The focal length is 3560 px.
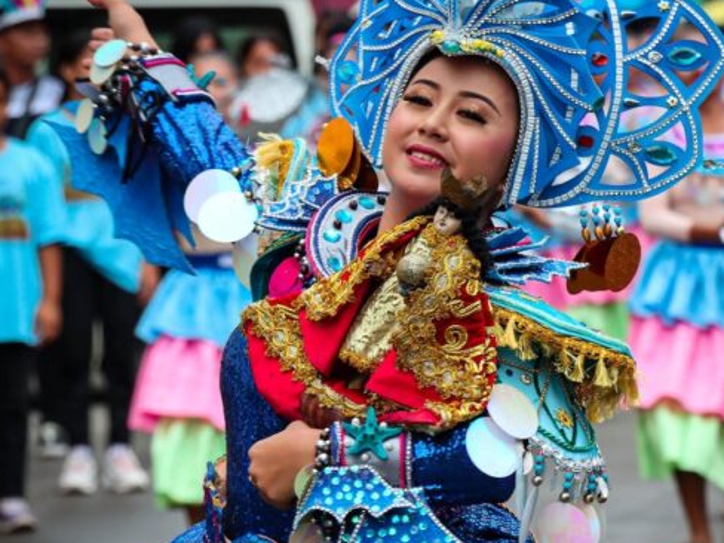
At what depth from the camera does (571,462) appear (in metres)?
5.45

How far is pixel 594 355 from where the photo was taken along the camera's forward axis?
216 inches

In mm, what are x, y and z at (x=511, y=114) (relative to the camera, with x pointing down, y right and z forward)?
(-247, 235, 5619)

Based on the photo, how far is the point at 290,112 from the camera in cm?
1401

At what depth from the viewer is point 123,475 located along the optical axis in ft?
53.7

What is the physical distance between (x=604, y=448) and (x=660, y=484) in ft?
5.52

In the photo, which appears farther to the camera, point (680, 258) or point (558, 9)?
point (680, 258)

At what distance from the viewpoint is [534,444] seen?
17.6 ft

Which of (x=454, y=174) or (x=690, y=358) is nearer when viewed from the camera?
(x=454, y=174)

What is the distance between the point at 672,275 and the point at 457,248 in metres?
7.51

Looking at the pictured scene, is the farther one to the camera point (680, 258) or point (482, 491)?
point (680, 258)

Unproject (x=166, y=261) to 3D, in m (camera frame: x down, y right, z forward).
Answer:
(-0.02, -0.36, 6.60)

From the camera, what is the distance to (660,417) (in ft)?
41.0

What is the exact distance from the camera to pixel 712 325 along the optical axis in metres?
12.6

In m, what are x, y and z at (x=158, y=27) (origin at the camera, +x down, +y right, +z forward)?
(-1.46, -1.22, 21.28)

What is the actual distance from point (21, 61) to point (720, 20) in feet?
15.8

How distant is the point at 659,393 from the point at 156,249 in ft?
19.9

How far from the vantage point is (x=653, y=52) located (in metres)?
5.79

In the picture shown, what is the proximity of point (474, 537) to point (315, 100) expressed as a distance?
9173 mm

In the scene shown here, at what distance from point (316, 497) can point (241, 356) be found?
0.57 metres

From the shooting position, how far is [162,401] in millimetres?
12122
